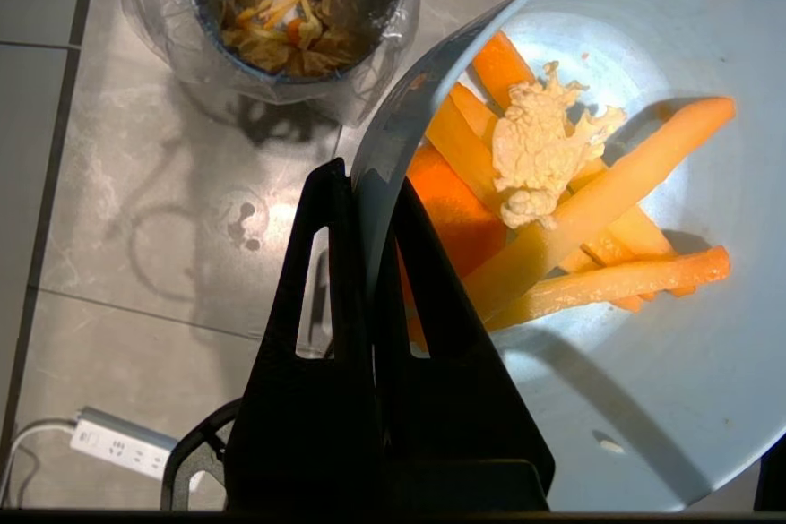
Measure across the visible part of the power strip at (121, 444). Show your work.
Actual size ≈ 6.6 cm
Edge pixels: (114, 463), (130, 422)
Size in the image = √((130 - 114)² + (463 - 422)²) = 44 px
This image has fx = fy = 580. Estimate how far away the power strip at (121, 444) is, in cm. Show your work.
Depth = focal length × actual size / size in the image = 580 × 6.6 / 44 = 87.0 cm
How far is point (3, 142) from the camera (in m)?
0.573
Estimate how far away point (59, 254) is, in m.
0.838
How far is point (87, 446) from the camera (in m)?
0.885
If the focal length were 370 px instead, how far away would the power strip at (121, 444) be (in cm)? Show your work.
Depth = focal length × actual size / size in the image = 370 × 6.6 / 44 = 55.5 cm
